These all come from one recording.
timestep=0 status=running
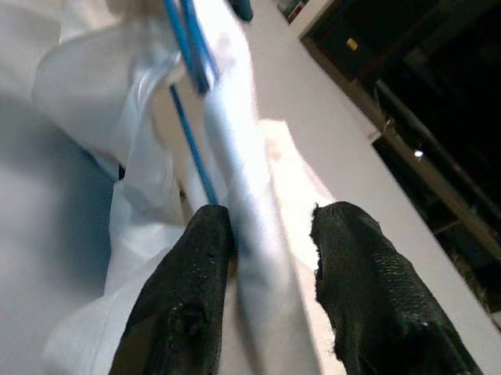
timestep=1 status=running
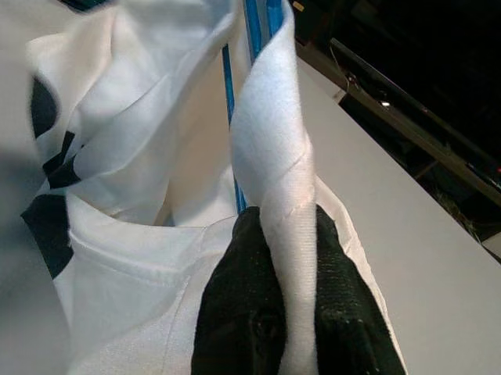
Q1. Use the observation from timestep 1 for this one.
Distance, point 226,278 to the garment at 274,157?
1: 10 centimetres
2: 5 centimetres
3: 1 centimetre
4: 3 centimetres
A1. 4

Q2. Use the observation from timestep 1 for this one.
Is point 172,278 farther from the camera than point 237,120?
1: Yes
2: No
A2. 1

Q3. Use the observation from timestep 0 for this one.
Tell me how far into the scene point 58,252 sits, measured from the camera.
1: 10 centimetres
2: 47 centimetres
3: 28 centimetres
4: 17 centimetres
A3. 4

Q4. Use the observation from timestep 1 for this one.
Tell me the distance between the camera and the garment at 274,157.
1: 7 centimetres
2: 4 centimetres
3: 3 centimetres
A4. 1

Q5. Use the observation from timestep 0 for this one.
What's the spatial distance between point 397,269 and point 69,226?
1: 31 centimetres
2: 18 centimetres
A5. 2

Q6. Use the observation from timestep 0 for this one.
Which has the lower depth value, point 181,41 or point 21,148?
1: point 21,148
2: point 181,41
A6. 2

